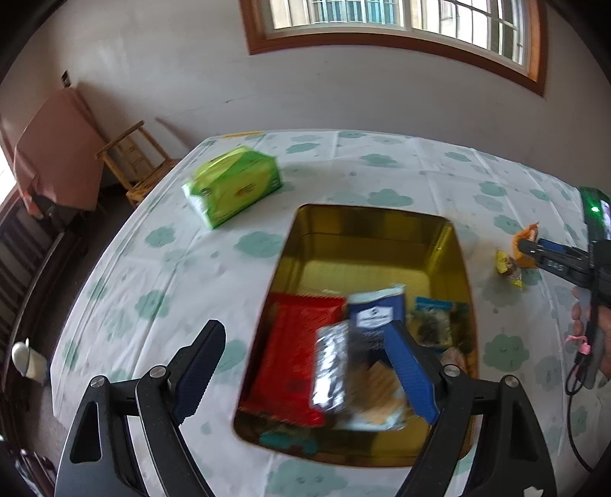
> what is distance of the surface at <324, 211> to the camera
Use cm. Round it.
25 centimeters, roughly.
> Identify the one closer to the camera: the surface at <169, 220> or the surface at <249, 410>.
The surface at <249, 410> is closer to the camera.
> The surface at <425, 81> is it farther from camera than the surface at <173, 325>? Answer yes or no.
yes
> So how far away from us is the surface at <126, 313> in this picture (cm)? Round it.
25 centimeters, roughly.
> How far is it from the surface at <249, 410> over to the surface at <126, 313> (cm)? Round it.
Just about 23 centimeters.
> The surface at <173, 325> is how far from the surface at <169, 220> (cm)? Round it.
About 20 centimeters.
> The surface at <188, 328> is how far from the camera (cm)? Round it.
It's roughly 23 centimeters from the lens.
